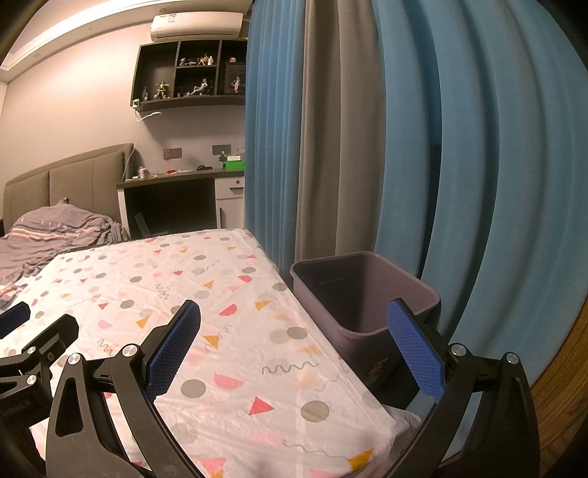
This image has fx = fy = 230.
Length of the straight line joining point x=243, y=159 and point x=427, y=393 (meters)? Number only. 1.85
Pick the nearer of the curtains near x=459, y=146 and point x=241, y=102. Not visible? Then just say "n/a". curtains near x=459, y=146
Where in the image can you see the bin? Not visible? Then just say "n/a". x=352, y=294
